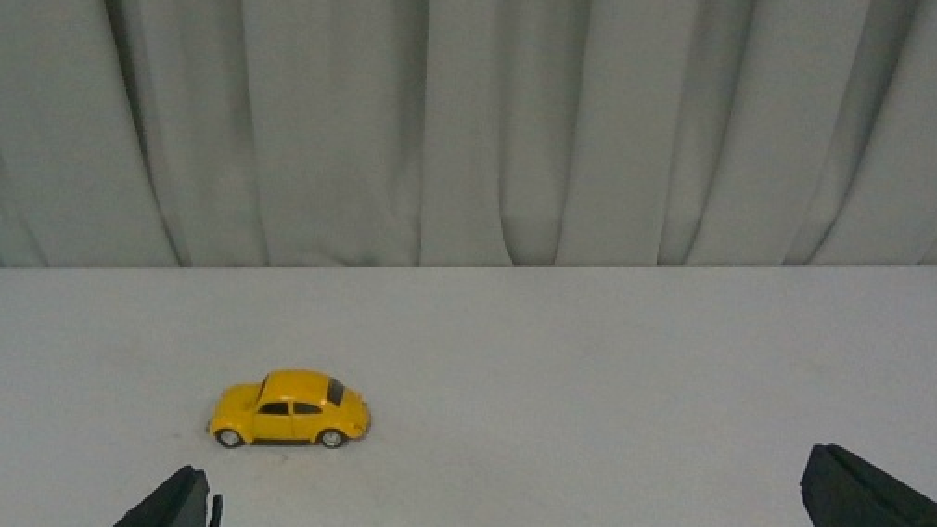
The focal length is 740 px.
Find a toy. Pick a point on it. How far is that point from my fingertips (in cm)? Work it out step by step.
Where the fingertips would meet: pixel (474, 471), depth: about 10.0 cm
Toy: pixel (297, 407), depth: about 45.6 cm
Forward = object depth - fingertip depth = 45.6 - 10.0 = 35.6 cm
Right of the fingertips: about -8.1 cm
Down from the fingertips: about 4.0 cm
Distance = sqrt(forward^2 + right^2 + down^2) = sqrt(35.6^2 + (-8.1)^2 + 4.0^2) = 36.7 cm
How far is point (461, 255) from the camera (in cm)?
66.3
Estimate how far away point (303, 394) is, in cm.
45.7
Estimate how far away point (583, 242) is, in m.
0.651
